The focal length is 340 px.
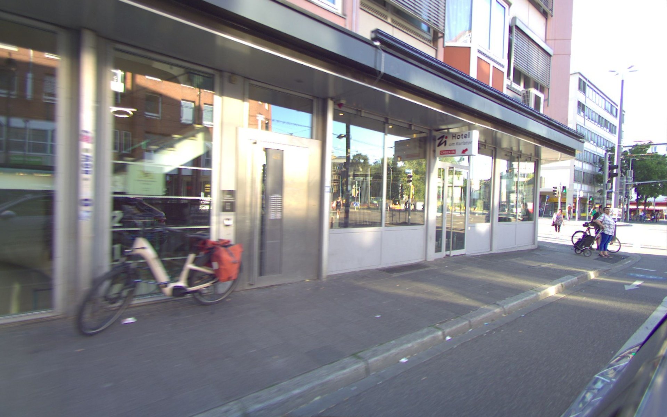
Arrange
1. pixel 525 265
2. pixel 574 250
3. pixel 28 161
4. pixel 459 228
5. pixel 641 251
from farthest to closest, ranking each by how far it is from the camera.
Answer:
1. pixel 641 251
2. pixel 574 250
3. pixel 459 228
4. pixel 525 265
5. pixel 28 161

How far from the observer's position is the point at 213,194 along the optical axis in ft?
15.6

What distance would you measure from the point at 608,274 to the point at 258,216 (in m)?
8.33

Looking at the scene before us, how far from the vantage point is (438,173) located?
8093 mm

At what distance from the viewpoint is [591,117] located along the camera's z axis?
167ft

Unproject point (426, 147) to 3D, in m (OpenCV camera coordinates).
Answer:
(2.28, -1.29, 8.08)

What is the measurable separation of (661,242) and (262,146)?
20.3m

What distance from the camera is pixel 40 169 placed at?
12.3ft

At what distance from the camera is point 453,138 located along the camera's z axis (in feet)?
24.9

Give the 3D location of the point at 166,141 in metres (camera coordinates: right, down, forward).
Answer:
(-2.06, -0.76, 4.37)

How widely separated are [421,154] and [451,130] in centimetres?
85

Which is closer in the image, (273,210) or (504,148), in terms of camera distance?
(273,210)

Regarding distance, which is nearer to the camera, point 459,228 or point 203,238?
point 203,238

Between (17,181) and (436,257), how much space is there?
758 centimetres

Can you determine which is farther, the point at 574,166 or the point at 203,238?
the point at 574,166

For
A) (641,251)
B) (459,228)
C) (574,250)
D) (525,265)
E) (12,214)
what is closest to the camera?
(12,214)

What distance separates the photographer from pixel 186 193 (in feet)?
14.7

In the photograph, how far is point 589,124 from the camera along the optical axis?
1962 inches

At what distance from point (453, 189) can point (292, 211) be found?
4.73 m

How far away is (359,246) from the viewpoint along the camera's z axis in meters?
6.61

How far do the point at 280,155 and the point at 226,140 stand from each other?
87 centimetres

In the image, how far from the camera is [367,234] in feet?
22.0

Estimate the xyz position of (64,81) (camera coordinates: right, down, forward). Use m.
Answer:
(-2.80, -1.25, 3.65)
